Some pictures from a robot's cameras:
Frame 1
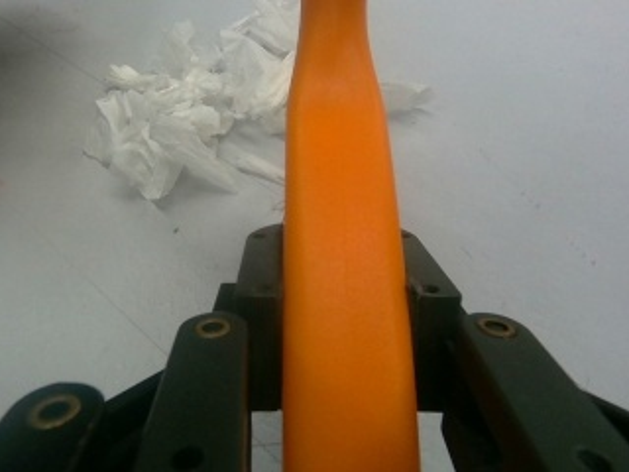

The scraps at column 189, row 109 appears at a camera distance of 22.4 cm.
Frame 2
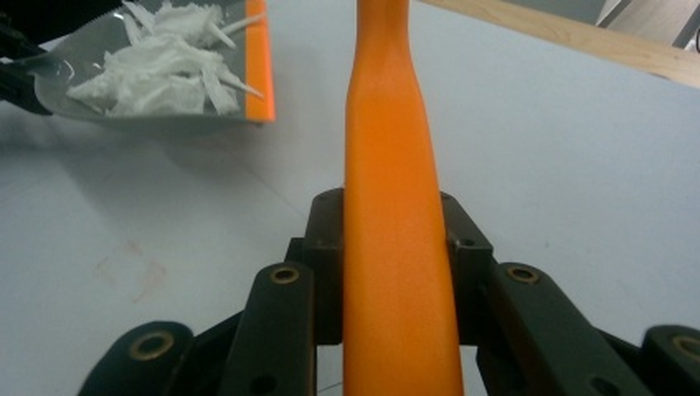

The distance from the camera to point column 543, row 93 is 30.3 cm.
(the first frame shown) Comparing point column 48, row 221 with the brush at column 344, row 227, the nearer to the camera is the brush at column 344, row 227.
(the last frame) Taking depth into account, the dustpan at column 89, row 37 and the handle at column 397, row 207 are 30.2 cm apart.
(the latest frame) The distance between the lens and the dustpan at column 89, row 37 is 26.7 cm.
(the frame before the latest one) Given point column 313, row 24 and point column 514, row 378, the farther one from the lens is point column 313, row 24.
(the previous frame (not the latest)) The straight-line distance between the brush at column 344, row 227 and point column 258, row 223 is 13.1 cm.
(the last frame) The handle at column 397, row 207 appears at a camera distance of 8.3 cm.
